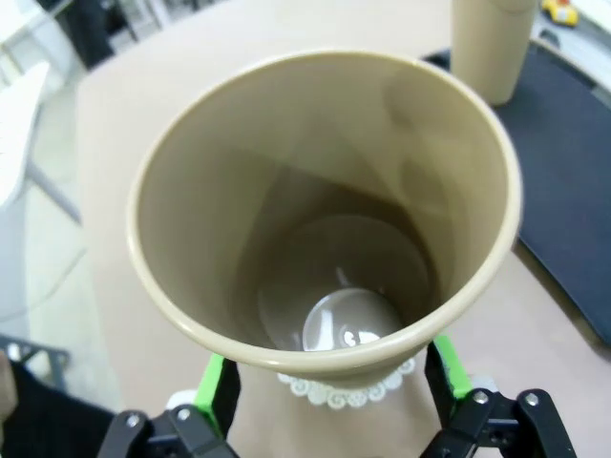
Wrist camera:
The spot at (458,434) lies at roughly seven centimetres from the camera.
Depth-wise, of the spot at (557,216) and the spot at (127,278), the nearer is the spot at (557,216).
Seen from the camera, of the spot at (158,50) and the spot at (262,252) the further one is the spot at (158,50).
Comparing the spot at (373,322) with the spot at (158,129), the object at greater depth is the spot at (158,129).
